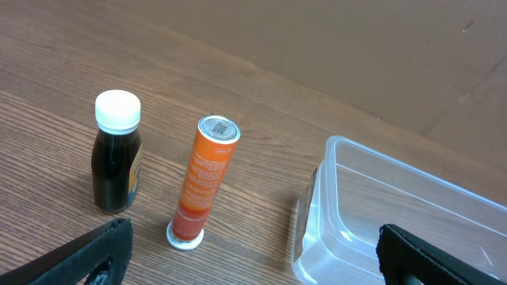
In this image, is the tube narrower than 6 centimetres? yep
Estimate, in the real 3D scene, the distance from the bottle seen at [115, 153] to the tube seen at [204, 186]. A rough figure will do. About 7 centimetres, straight-line.
